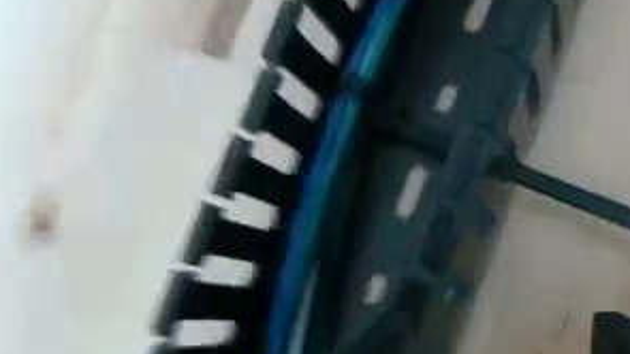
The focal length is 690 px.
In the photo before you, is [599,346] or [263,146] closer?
[599,346]

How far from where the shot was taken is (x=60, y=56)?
22.7 centimetres

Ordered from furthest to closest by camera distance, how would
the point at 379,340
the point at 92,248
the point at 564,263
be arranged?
the point at 92,248, the point at 564,263, the point at 379,340

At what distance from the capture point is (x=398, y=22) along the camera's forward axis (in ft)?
0.572

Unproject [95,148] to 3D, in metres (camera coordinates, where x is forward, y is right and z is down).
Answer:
(0.215, -0.062, -0.008)

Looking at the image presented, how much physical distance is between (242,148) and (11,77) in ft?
0.393

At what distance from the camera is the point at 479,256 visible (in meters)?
0.161

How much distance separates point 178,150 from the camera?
205mm

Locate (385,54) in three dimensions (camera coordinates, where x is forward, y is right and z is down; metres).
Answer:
(0.174, 0.018, -0.030)

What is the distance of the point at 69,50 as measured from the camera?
0.227 m

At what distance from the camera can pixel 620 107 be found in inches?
6.35

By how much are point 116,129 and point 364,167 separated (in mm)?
79

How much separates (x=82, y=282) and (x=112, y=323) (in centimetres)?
1.5

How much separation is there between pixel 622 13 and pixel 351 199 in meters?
0.083

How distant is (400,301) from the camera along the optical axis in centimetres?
13.6

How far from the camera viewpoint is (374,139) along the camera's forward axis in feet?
0.586

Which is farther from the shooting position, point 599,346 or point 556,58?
point 556,58

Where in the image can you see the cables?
(376,47)
